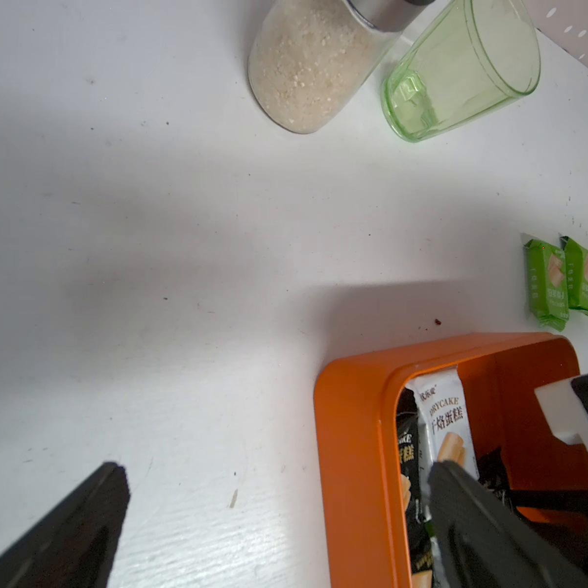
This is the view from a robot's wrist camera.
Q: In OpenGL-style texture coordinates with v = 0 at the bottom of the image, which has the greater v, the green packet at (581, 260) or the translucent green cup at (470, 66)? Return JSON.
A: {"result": "the translucent green cup"}
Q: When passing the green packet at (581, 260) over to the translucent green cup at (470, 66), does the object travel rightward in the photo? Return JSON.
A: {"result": "no"}
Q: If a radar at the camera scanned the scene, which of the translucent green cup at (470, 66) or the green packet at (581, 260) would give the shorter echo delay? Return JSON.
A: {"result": "the translucent green cup"}
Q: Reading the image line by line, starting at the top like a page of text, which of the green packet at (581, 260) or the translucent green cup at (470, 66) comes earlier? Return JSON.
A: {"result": "the translucent green cup"}
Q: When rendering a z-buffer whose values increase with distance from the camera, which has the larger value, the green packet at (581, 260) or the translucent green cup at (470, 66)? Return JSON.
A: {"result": "the green packet"}
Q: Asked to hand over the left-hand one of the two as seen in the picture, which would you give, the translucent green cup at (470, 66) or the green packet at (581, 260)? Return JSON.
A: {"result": "the translucent green cup"}
